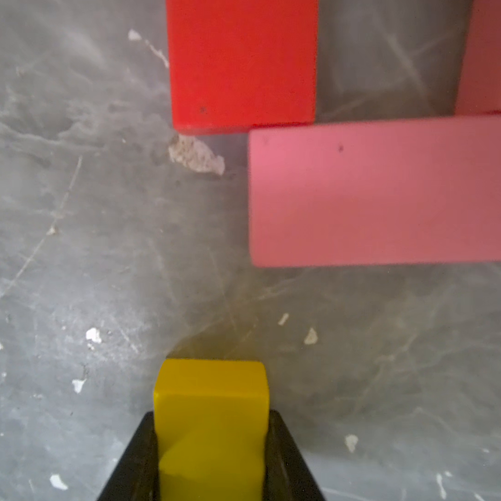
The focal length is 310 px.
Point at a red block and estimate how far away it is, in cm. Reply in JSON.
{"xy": [243, 21], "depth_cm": 6.0}
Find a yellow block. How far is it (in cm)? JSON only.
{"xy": [210, 396], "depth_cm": 7.9}
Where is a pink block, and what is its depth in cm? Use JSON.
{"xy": [402, 191], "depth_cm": 6.6}
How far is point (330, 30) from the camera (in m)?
0.07
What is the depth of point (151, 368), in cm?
9.6
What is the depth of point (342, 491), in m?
0.10
